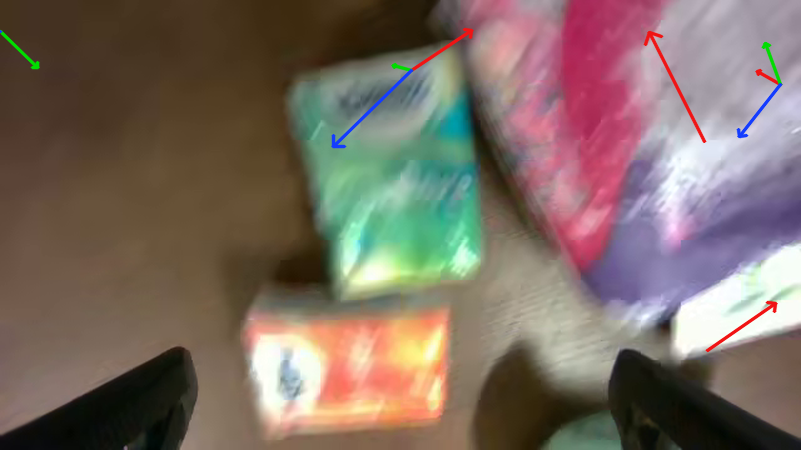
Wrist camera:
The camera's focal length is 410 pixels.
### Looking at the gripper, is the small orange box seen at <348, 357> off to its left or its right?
left

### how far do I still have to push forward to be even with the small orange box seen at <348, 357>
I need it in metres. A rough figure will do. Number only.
0.05

